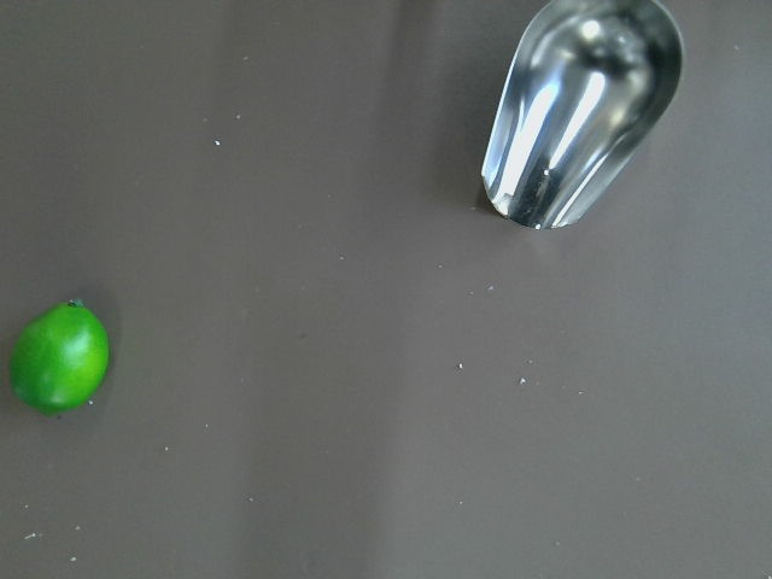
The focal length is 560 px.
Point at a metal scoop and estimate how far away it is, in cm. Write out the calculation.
Position in the image: (591, 83)
Edges: (504, 84), (646, 131)
Apparent size = √((646 − 504)² + (131 − 84)²) = 150 px
Actual size ≈ 9.0 cm
Depth = focal length × actual size ÷ apparent size = 560 × 9.0 ÷ 150 = 33.6 cm
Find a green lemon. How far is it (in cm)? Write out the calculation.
Position in the image: (60, 355)
Edges: (27, 326), (92, 391)
Apparent size = √((92 − 27)² + (391 − 326)²) = 92 px
Actual size ≈ 5.7 cm
Depth = focal length × actual size ÷ apparent size = 560 × 5.7 ÷ 92 = 34.7 cm
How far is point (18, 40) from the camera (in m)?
0.408
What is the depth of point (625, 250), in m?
0.364
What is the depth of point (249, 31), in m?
0.395
